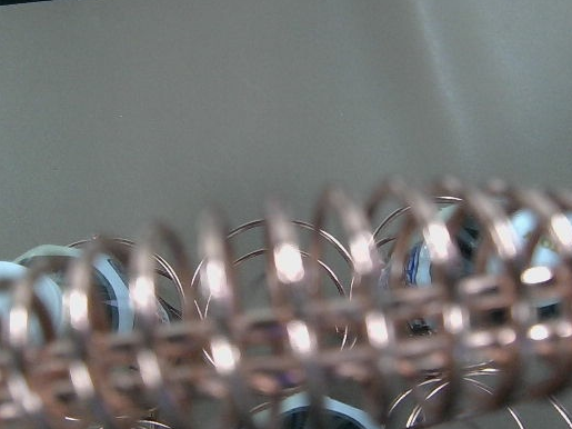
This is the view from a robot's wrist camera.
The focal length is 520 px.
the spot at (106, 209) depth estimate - 391mm.
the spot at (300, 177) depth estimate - 403mm.
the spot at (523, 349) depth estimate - 205mm.
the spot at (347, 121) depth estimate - 421mm.
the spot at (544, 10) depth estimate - 466mm.
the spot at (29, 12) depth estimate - 453mm.
